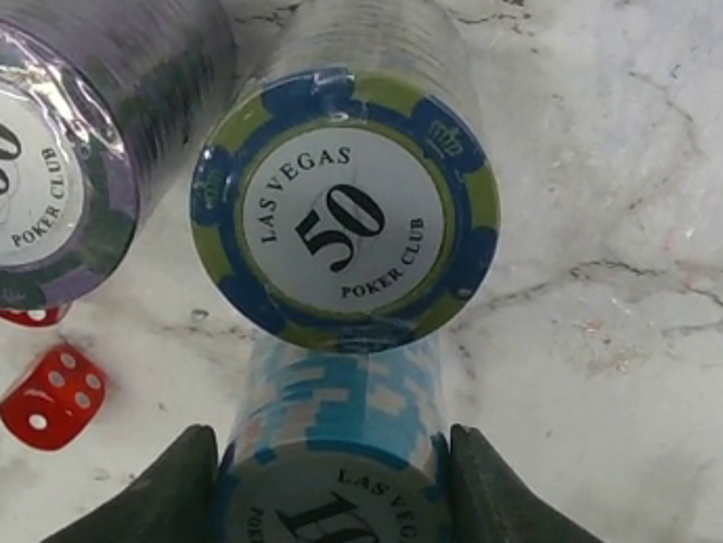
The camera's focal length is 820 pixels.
- distance from camera to pixel (x=304, y=428): 12.2 cm
- depth at pixel (x=3, y=51): 9.7 cm
- foreground pick, pixel (x=99, y=428) vs pixel (x=512, y=162): pixel (x=512, y=162)
